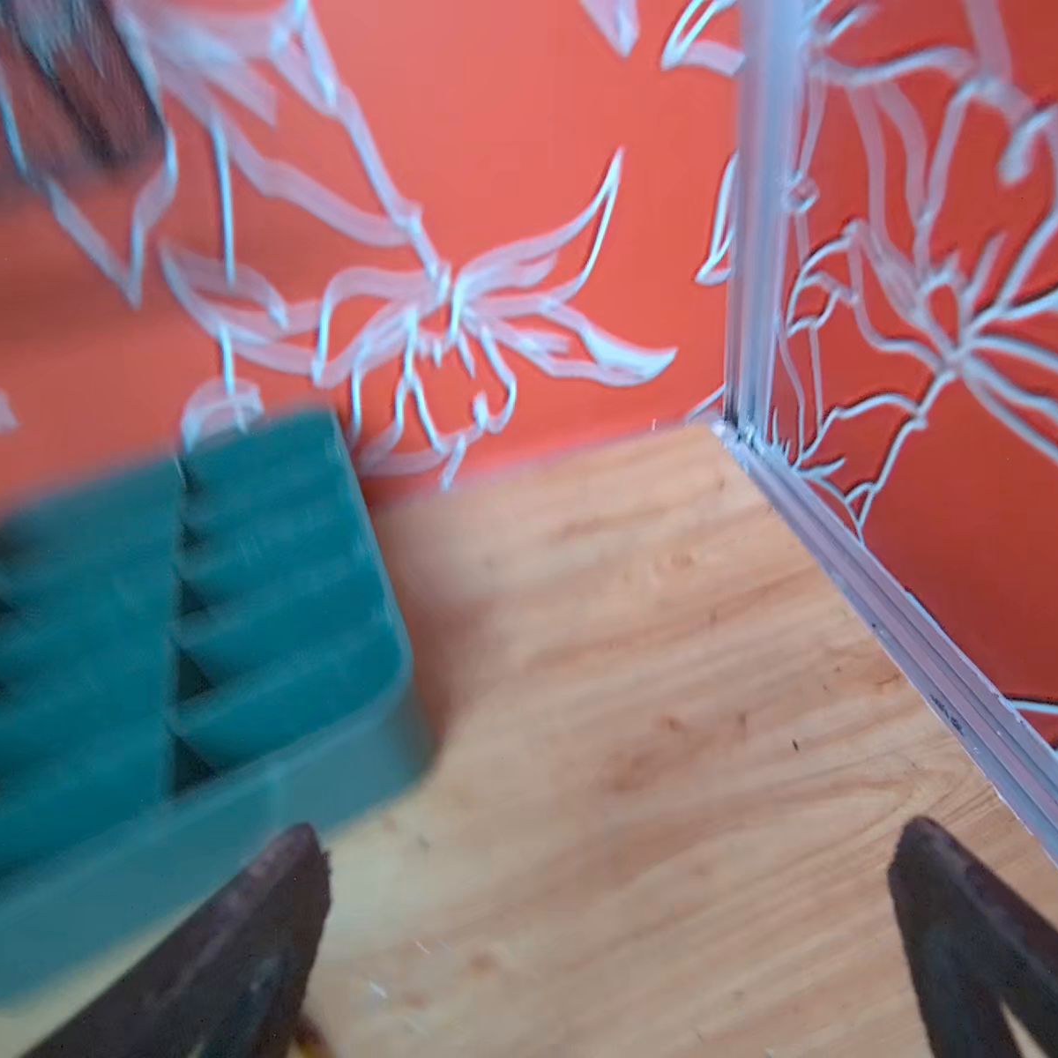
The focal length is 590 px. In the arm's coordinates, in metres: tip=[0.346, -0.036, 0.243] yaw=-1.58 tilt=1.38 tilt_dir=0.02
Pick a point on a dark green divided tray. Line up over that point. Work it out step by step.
Dark green divided tray: at (105, 879)
Spot straight below the gripper: below the image
Offset right in the image ≈ -0.234 m
Offset up in the image ≈ 0.066 m
Image right, in the arm's axes = (cos(yaw), sin(yaw)) = (cos(-1.58), sin(-1.58)) = (-0.009, -1.000)
Image up, in the arm's axes = (-sin(yaw), cos(yaw)) = (1.000, -0.009)
Move = offset right · image right + offset up · image up = -0.234 · (-0.009, -1.000) + 0.066 · (1.000, -0.009) = (0.068, 0.233) m
Target = tip + move = (0.346, -0.036) + (0.068, 0.233) = (0.414, 0.197) m
Distance to move = √(0.068² + 0.233²) = 0.243 m
Already lined up (within 0.02 m)? 0.243 ≥ 0.02, so no
